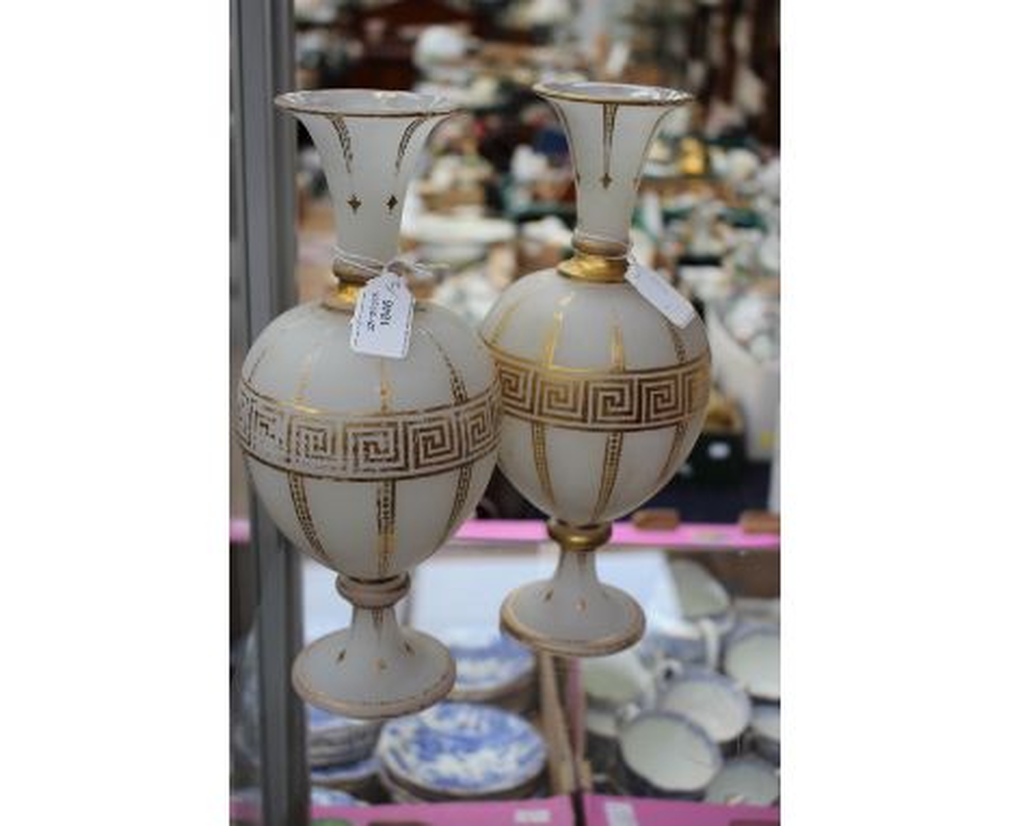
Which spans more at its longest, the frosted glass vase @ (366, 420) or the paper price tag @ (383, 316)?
frosted glass vase
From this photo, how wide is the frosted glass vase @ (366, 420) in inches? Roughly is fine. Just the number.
7
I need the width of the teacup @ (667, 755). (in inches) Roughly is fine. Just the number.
3
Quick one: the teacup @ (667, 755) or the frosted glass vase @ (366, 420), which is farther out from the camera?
teacup
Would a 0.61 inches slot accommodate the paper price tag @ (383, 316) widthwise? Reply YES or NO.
NO
